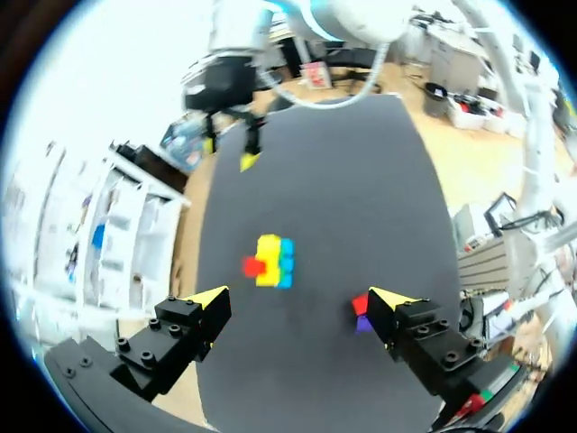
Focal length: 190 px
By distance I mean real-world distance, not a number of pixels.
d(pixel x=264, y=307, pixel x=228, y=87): 432 millimeters
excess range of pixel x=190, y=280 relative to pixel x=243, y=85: 1150 millimeters
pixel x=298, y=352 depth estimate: 344 millimeters
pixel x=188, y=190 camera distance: 1725 millimeters
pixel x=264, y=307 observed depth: 404 millimeters
